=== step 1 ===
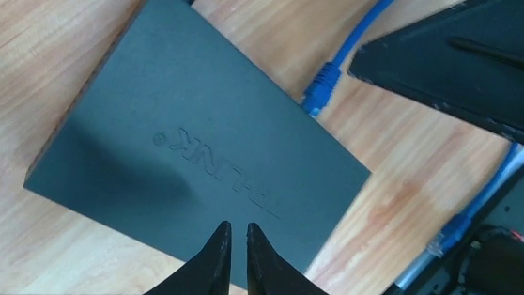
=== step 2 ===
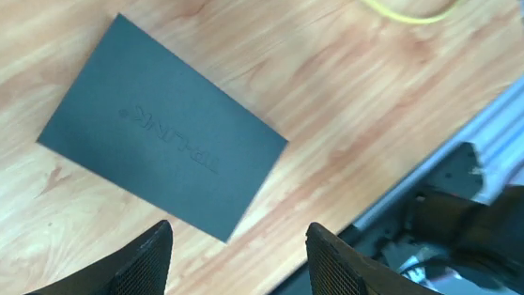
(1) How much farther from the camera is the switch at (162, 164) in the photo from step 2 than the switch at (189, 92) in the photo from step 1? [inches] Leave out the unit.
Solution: 4.2
